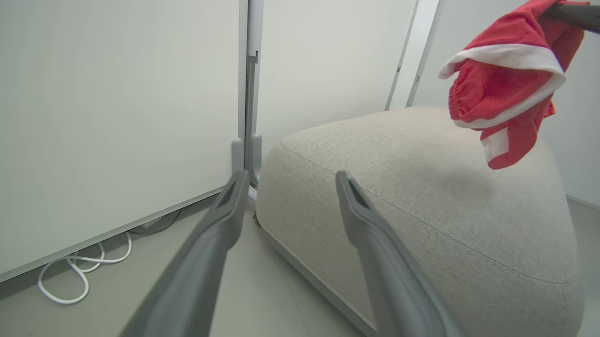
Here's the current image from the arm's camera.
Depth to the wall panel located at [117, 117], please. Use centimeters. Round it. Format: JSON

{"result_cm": 47}

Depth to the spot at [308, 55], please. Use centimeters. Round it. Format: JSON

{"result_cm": 80}

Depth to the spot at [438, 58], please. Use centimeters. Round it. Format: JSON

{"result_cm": 122}

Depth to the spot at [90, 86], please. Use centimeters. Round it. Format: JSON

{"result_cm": 42}

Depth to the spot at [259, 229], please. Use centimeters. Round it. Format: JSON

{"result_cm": 71}

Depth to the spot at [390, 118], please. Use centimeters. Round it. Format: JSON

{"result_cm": 67}

